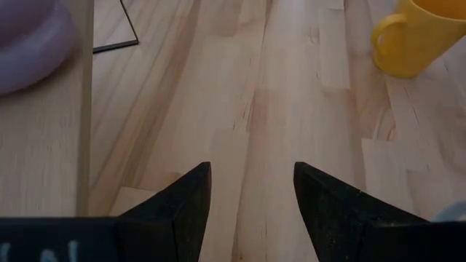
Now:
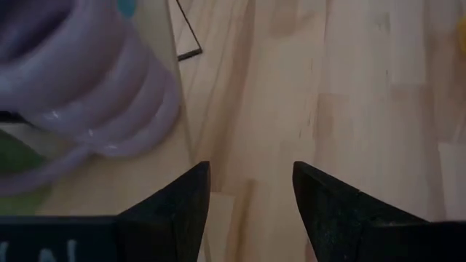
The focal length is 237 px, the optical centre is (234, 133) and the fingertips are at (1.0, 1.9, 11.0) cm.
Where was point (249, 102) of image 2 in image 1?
[184, 94]
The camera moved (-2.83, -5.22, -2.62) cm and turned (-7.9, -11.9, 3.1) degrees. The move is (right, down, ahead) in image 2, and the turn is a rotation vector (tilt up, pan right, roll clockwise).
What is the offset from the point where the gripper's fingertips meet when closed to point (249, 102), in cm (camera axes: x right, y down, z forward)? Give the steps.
Match in image 1: (184, 94)
Lens distortion: small
Corrected for the turn = (184, 94) rotated by (7.9, 11.9, -3.1) degrees = (230, 62)
Shift in y = 62 - 102 = -40 px
Pixels from centre = 62 - 133 = -71 px
Depth = (focal length × move down - pixels from centre × move ahead) / shift = (237 × (-5.22) - (-71) × (-2.62)) / (-40) = (-1237.14 - 186.02) / (-40) = -1423.16 / (-40) = 35.6 cm
Right of the camera = (x - centre x) × depth / focal length = (249 - 234) × 35.6 / 237 = 2.3 cm
Down from the camera = (y - centre y) × depth / focal length = (102 - 133) × 35.6 / 237 = -4.7 cm
From the fingertips = (right, down, depth) - fingertips = (2.3, -4.7, 35.6) - (1.0, 1.9, 11.0) = (1.3, -6.6, 24.6) cm
Would the fingertips close on that exact spot? no
